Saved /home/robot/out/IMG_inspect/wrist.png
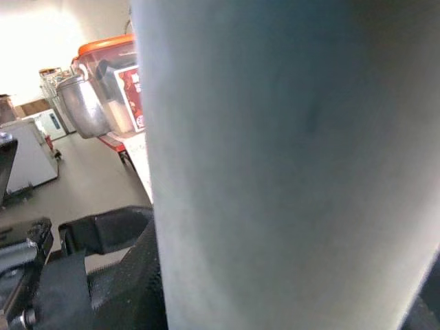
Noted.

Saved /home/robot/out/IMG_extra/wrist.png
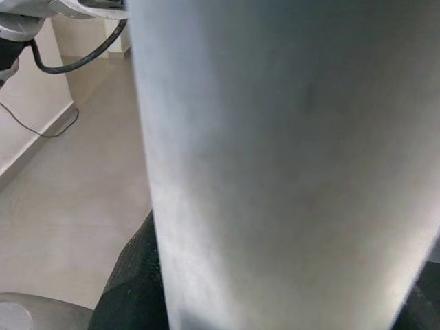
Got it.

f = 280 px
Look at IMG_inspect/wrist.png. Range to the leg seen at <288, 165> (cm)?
4.5 cm

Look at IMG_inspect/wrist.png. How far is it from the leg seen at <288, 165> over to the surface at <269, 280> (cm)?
2.4 cm

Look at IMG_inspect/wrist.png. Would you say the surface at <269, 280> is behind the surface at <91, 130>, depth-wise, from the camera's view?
no

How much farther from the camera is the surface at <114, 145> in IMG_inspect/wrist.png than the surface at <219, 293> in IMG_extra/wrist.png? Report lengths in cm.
79.9 cm

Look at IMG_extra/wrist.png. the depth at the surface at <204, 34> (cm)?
4.5 cm

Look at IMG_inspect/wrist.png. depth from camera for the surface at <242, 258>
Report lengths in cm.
5.3 cm

